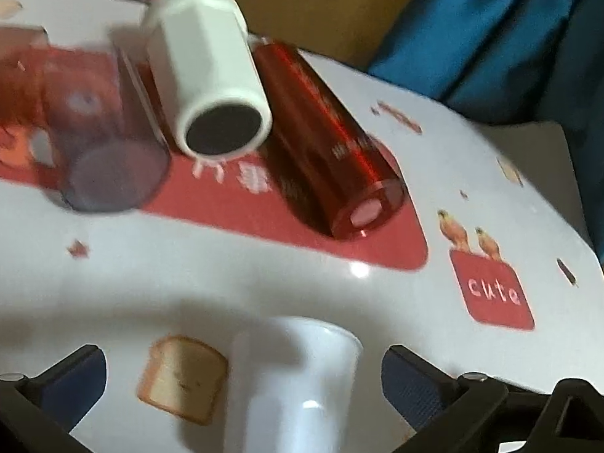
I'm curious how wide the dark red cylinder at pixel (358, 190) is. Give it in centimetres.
5.6 cm
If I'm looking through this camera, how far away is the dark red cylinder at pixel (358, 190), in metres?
0.294 m
